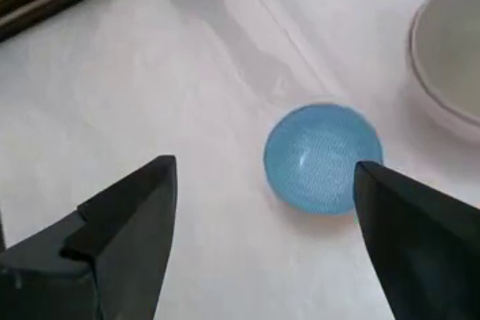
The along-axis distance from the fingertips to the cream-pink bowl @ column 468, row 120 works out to 29 centimeters.
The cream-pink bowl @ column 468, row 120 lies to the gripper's right.
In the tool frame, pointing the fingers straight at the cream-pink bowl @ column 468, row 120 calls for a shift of 22 centimeters right and 11 centimeters down.
